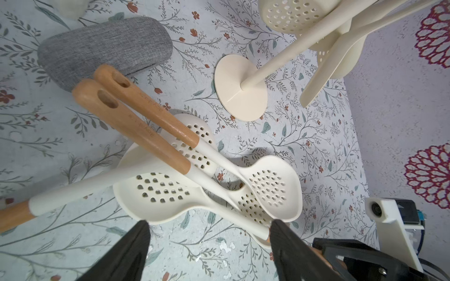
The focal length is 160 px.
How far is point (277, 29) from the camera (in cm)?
24.0
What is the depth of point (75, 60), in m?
0.178
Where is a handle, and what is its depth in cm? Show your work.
Pixel: (116, 83)
Opposite edges: (141, 113), (153, 99)
Size in the image = sqrt((153 - 141)**2 + (113 - 99)**2) = 18 px
True size ~ 1.7 cm
Depth = focal length * true size / size in the image = 160 * 1.7 / 18 = 15.1 cm
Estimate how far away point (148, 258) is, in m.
0.202
